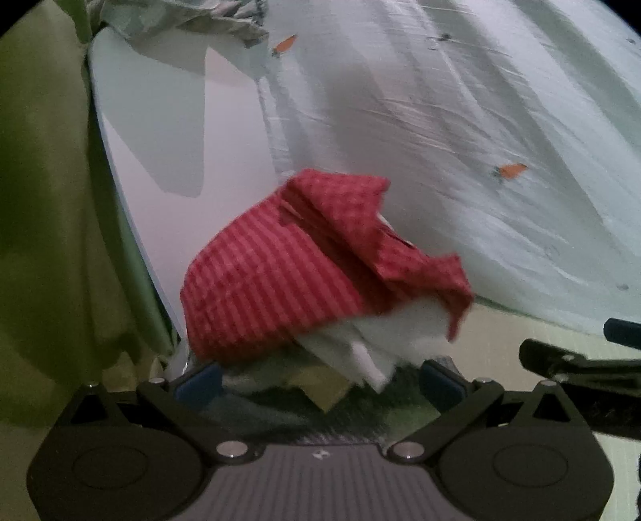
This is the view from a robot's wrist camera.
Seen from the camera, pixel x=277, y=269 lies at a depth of 288 mm.
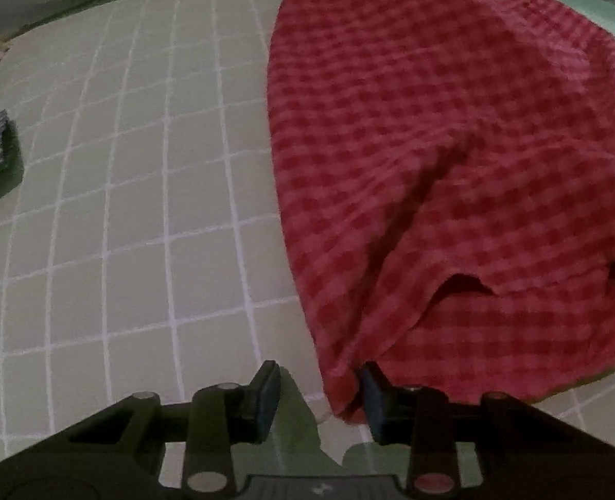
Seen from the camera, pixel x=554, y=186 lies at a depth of 162 mm.
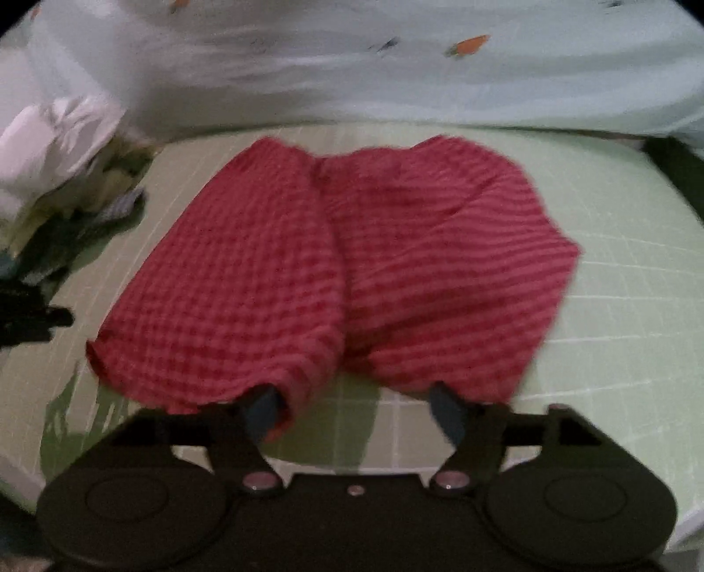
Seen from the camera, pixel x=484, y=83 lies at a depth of 377 mm.
